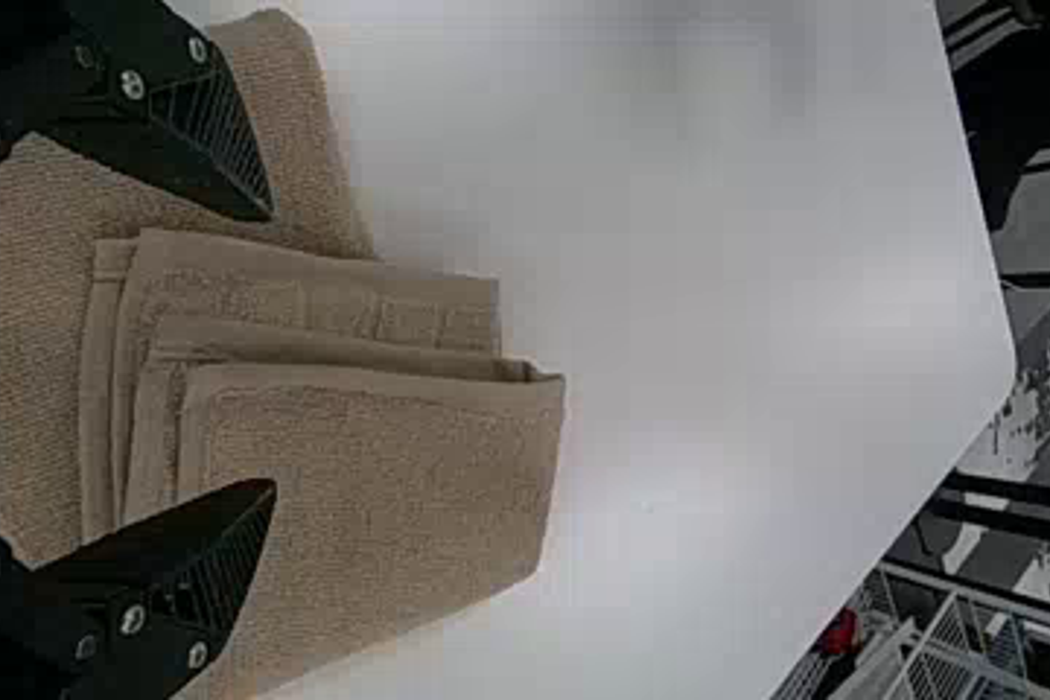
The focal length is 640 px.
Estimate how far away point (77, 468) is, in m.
0.233
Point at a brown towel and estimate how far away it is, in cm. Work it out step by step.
Location: (409, 459)
Endpoints: (370, 371), (370, 643)
Span in pixels = 643 - 371 = 272 px
True span ~ 11.8 cm
Depth = focal length * true span / span in pixels = 640 * 11.8 / 272 = 27.8 cm
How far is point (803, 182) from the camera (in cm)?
45.0
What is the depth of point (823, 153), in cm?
46.1
